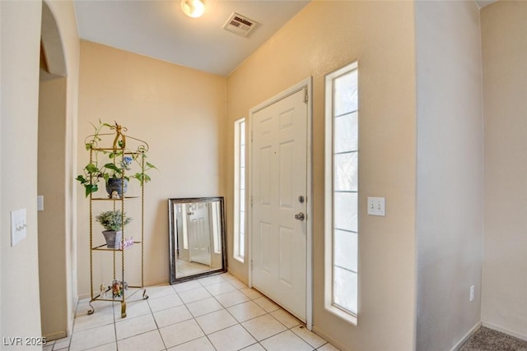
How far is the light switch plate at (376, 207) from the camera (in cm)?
160.0
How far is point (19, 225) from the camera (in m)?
0.896
